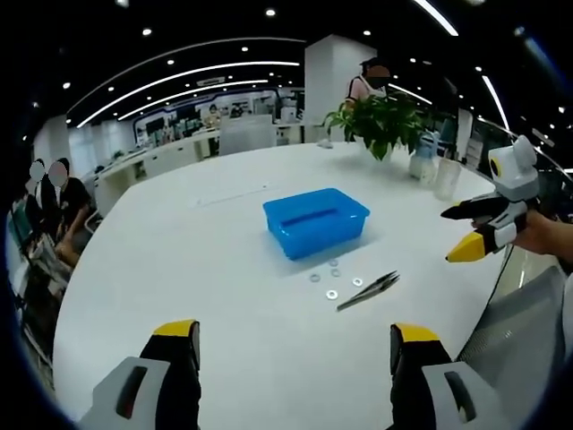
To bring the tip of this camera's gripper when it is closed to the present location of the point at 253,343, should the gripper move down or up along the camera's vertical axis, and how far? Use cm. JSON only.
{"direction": "down", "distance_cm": 7.7}

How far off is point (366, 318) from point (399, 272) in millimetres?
108

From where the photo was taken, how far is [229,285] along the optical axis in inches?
10.53

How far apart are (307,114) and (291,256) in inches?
125.46

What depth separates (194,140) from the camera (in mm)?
1981

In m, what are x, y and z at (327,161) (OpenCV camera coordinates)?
(0.132, -0.296, 0.760)

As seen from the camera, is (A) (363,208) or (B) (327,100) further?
(B) (327,100)

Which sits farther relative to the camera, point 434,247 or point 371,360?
point 434,247

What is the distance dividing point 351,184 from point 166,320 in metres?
0.573

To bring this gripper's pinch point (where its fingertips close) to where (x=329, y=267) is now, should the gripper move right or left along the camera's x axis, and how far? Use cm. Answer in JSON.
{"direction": "right", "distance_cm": 5.0}

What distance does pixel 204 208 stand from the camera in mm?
464

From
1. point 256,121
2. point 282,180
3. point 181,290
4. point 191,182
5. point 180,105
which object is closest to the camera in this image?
point 181,290

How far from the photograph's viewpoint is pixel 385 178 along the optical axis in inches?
24.22

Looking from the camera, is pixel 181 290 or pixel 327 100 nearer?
pixel 181 290

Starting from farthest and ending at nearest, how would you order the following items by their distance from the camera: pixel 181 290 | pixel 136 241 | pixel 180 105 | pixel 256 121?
pixel 180 105 > pixel 256 121 > pixel 136 241 > pixel 181 290

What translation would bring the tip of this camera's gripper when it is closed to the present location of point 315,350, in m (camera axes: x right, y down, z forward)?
(0.019, 0.080, 0.073)

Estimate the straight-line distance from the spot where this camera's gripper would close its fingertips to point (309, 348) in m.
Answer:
0.110

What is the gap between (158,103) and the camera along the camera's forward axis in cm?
314.0

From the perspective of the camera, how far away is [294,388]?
15.1 centimetres

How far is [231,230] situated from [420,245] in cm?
39.3

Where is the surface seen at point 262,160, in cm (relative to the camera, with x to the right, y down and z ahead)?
(-14.9, -31.5, 79.5)

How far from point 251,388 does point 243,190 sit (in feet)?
1.644

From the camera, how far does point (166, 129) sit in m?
3.482

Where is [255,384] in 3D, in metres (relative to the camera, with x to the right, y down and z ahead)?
(-0.044, 0.168, 0.153)

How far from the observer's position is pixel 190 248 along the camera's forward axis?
335 mm

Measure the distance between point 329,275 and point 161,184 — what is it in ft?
2.626

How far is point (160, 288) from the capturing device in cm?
25.3
